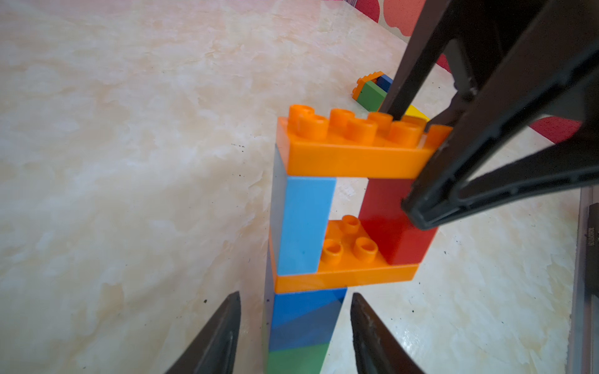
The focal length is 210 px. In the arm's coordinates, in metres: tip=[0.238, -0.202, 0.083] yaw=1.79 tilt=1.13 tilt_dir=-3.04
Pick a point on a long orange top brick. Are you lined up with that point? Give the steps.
Long orange top brick: pixel (353, 158)
Going straight down, the gripper lands at: (295, 301)
Offset right in the image: about 0.001 m
Offset up in the image: about 0.023 m
Image right, in the arm's axes = (cos(yaw), sin(yaw)) = (cos(1.79), sin(1.79)) = (-0.217, 0.976)
Image up, in the arm's axes = (-sin(yaw), cos(yaw)) = (-0.976, -0.217)
Move = offset right * image right + offset up * image up = 0.001 * (-0.217, 0.976) + 0.023 * (-0.976, -0.217) = (-0.023, -0.004) m
Target = tip + move = (0.238, -0.202) + (-0.023, -0.004) = (0.215, -0.206) m
Length of the move = sqrt((-0.023)^2 + (-0.004)^2) = 0.023 m
Lined up (within 0.02 m)? 0.023 >= 0.02, so no
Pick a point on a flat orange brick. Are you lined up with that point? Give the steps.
Flat orange brick: pixel (343, 276)
Going straight down, the gripper lands at: (295, 301)
Offset right in the image: about 0.010 m
Offset up in the image: about 0.003 m
Image right, in the arm's axes = (cos(yaw), sin(yaw)) = (cos(1.79), sin(1.79)) = (-0.217, 0.976)
Image up, in the arm's axes = (-sin(yaw), cos(yaw)) = (-0.976, -0.217)
Move = offset right * image right + offset up * image up = 0.010 * (-0.217, 0.976) + 0.003 * (-0.976, -0.217) = (-0.005, 0.009) m
Target = tip + move = (0.238, -0.202) + (-0.005, 0.009) = (0.233, -0.193) m
Length of the move = sqrt((-0.005)^2 + 0.009^2) = 0.010 m
Lined up (within 0.02 m)? 0.010 < 0.02, so yes
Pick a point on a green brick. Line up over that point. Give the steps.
Green brick: pixel (371, 96)
Going straight down, the gripper lands at: (295, 301)
Offset right in the image: about 0.137 m
Offset up in the image: about 0.283 m
Image right, in the arm's axes = (cos(yaw), sin(yaw)) = (cos(1.79), sin(1.79)) = (-0.217, 0.976)
Image up, in the arm's axes = (-sin(yaw), cos(yaw)) = (-0.976, -0.217)
Move = offset right * image right + offset up * image up = 0.137 * (-0.217, 0.976) + 0.283 * (-0.976, -0.217) = (-0.306, 0.072) m
Target = tip + move = (0.238, -0.202) + (-0.306, 0.072) = (-0.068, -0.130) m
Length of the move = sqrt((-0.306)^2 + 0.072^2) = 0.314 m
Lined up to begin with (within 0.02 m)? 0.314 >= 0.02, so no
